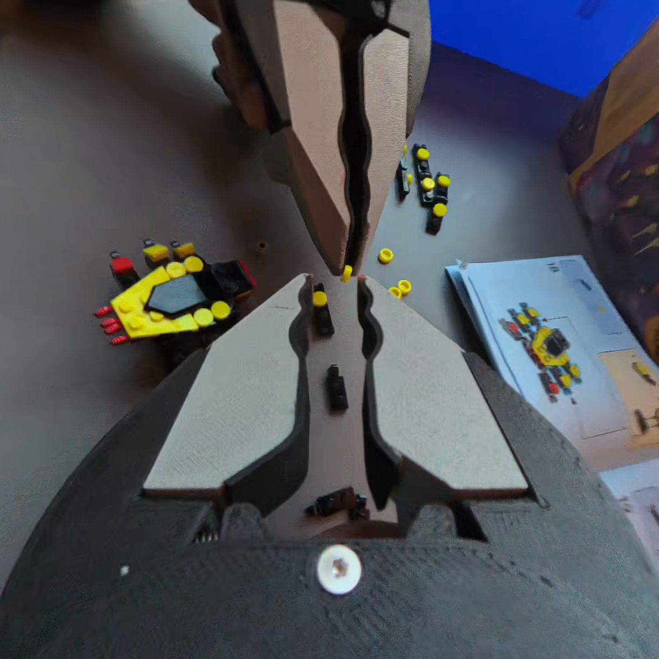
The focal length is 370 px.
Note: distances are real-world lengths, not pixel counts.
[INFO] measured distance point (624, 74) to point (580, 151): 48 mm
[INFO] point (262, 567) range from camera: 52 mm
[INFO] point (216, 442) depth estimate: 73 mm
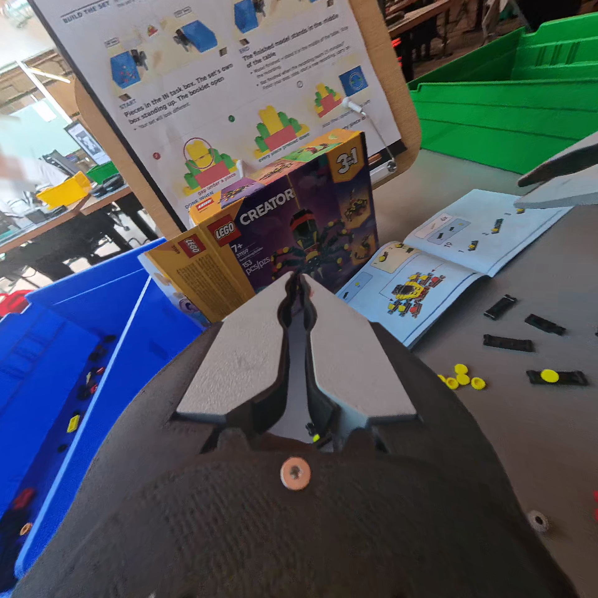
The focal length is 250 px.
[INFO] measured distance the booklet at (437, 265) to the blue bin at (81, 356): 463 mm
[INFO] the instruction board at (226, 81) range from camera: 260 mm
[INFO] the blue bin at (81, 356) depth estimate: 349 mm
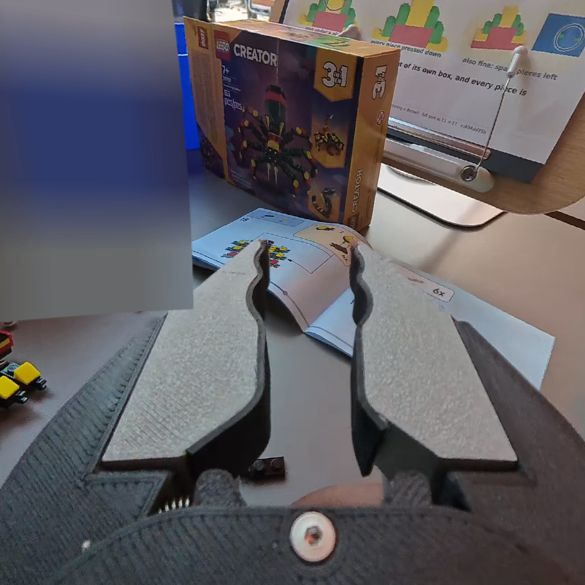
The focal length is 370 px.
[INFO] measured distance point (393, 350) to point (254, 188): 313 mm
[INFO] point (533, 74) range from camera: 252 mm
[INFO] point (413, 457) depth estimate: 65 mm
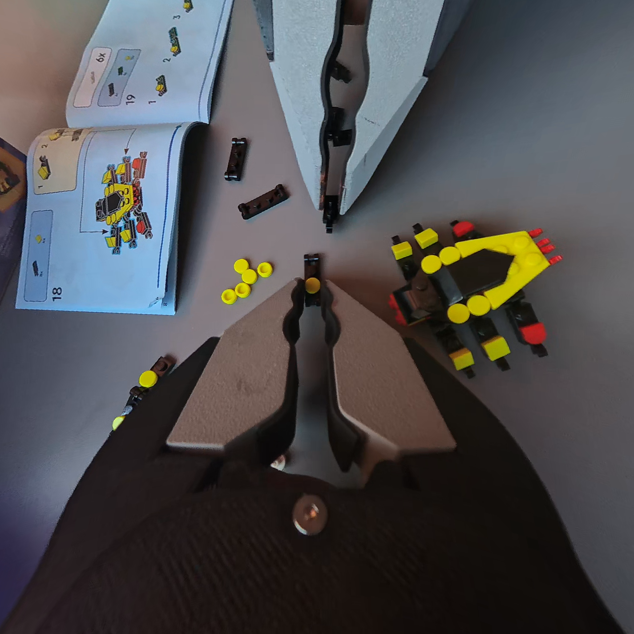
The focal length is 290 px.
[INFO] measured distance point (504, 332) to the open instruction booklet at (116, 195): 219 mm
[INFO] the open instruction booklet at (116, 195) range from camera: 164 mm
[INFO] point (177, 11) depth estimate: 212 mm
